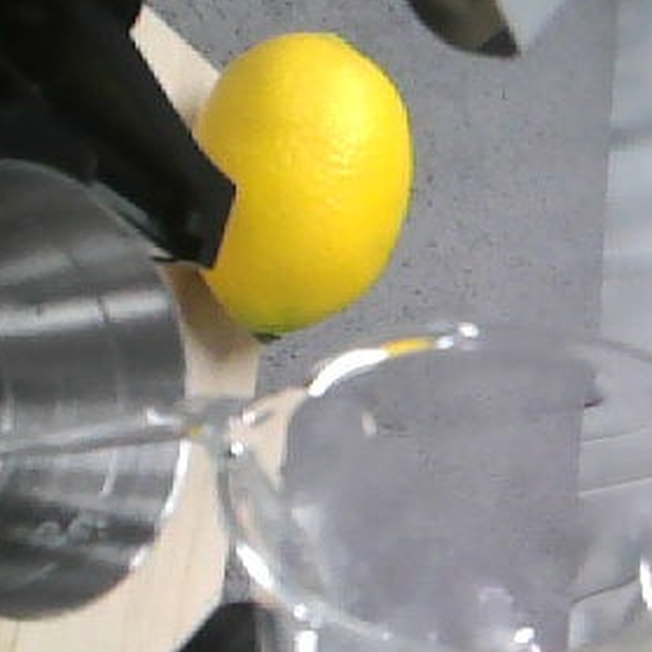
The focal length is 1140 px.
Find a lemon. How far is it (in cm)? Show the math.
Position in the image: (300, 122)
Endpoints: (299, 33), (313, 320)
Size in pixels = sqrt((313 - 299)^2 + (320 - 33)^2) = 287 px
Actual size: about 8.0 cm
Distance = focal length * actual size / size in pixels = 1140 * 8.0 / 287 = 31.8 cm
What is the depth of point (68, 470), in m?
0.140
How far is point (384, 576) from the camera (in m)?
0.117
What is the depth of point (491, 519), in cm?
12.1
